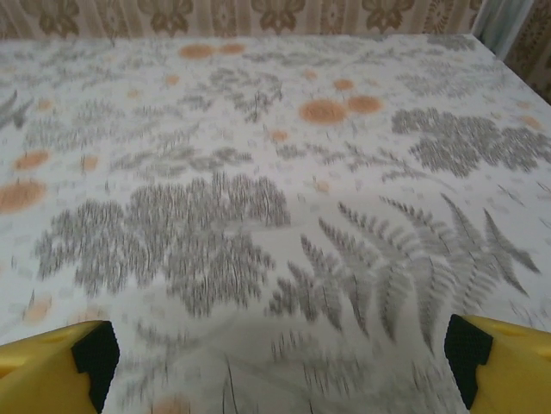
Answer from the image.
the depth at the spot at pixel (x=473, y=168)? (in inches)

9.8 in

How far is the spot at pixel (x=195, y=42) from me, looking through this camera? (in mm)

398 mm

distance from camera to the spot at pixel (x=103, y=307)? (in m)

0.174 m

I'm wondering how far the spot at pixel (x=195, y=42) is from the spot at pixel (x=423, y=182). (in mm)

313 mm

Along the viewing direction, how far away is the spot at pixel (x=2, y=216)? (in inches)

8.5 in

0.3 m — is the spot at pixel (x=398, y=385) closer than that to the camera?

Yes

